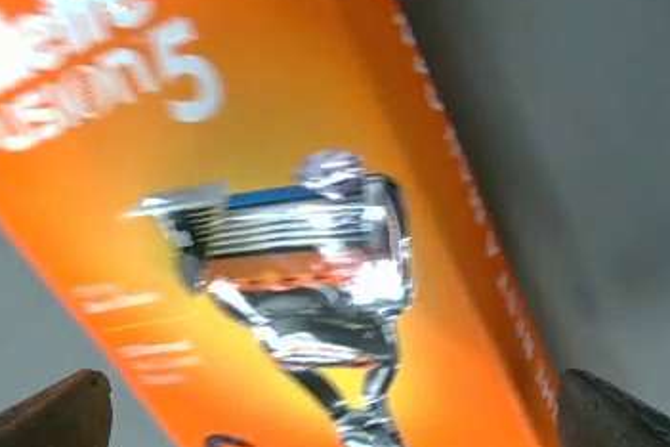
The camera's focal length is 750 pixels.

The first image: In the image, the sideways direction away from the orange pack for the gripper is right.
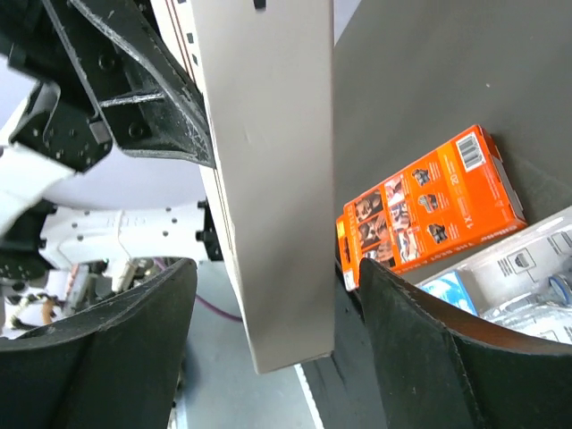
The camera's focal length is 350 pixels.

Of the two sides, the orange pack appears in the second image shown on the right.
